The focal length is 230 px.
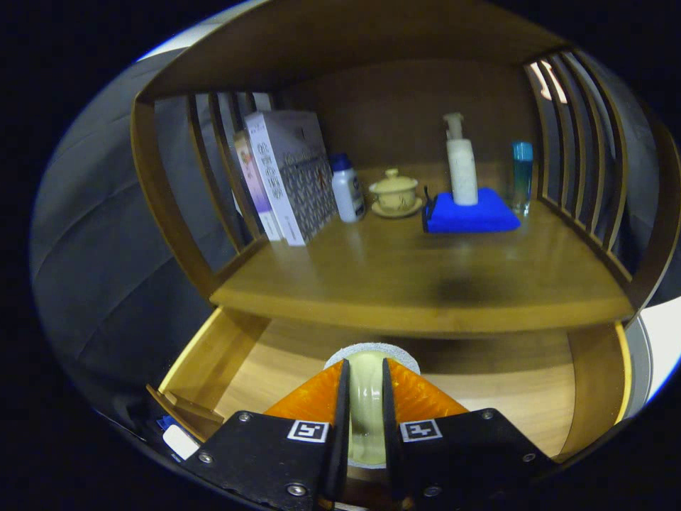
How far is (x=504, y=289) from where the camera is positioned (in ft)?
0.603

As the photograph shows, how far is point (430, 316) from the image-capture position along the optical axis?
0.609 feet

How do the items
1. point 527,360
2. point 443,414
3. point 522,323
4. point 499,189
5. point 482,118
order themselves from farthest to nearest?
point 499,189 → point 482,118 → point 527,360 → point 522,323 → point 443,414

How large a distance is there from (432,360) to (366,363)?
0.173 meters

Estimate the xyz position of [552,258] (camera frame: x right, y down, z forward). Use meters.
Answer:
(0.253, 0.001, 0.193)

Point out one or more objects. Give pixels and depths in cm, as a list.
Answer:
- countertop (415,284): 22.8 cm
- drawer (245,369): 30.2 cm

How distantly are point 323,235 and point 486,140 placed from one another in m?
0.375

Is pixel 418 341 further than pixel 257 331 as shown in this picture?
No

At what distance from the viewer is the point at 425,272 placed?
240mm

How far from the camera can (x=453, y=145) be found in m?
0.299

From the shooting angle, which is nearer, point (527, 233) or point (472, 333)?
point (472, 333)

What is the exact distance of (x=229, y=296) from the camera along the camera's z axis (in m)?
0.292

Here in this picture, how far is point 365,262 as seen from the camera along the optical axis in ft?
0.940

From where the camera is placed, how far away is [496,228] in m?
0.271

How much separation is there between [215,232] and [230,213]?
22.46 inches

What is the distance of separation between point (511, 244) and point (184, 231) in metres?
0.429

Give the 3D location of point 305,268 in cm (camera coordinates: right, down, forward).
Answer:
(-4.7, 2.0, 30.9)

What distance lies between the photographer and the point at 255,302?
0.266 meters
